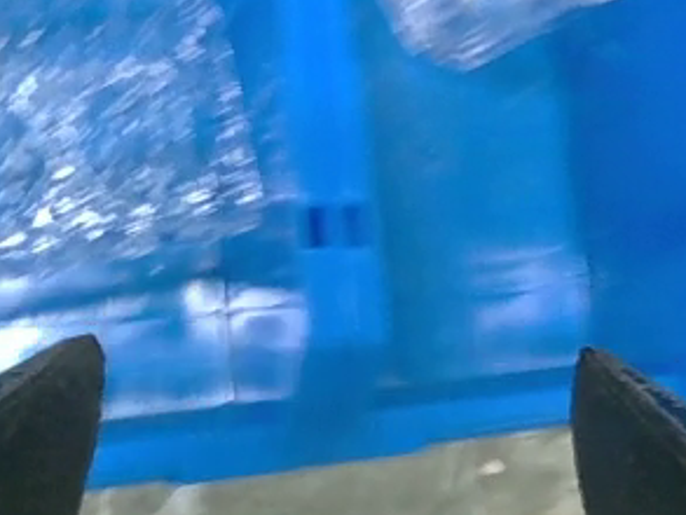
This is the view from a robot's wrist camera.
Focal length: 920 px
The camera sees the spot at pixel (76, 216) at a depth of 9.9 in.
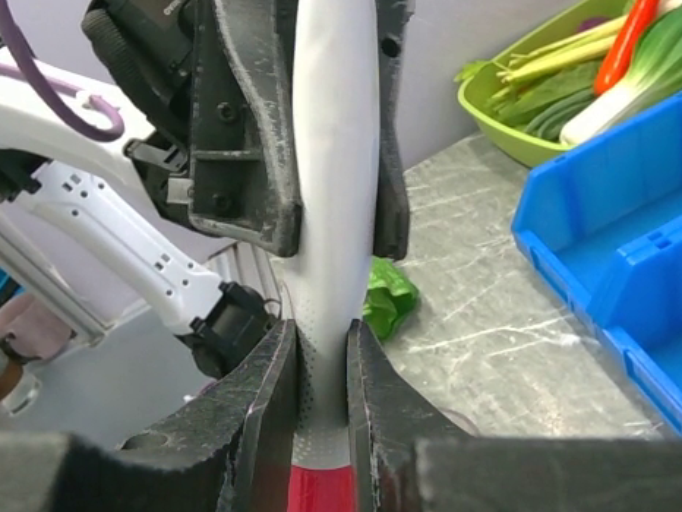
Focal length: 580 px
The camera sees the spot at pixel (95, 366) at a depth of 33.1 in.
